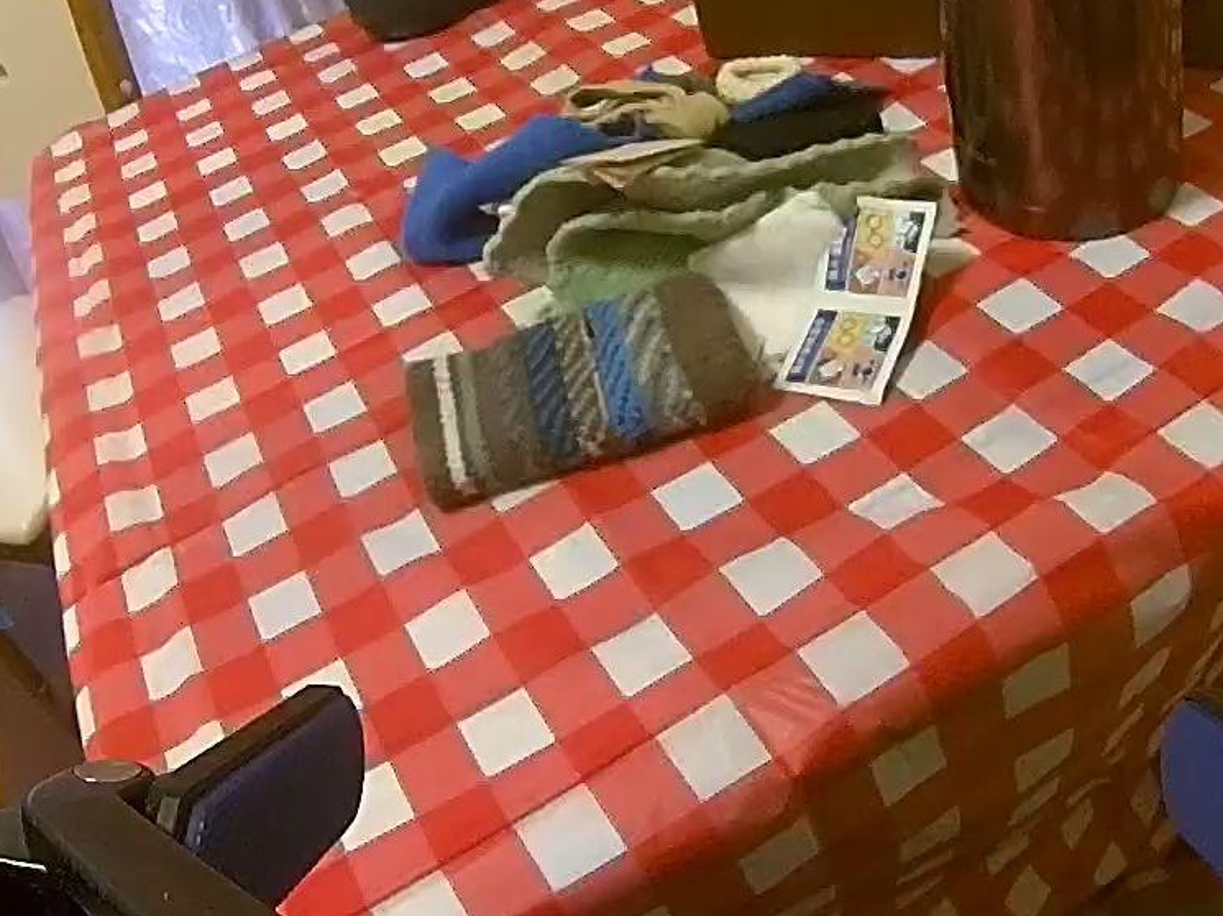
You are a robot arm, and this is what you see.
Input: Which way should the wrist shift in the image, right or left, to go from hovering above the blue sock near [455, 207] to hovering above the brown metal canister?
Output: Right.
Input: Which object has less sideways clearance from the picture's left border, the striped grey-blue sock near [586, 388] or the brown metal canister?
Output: The striped grey-blue sock.
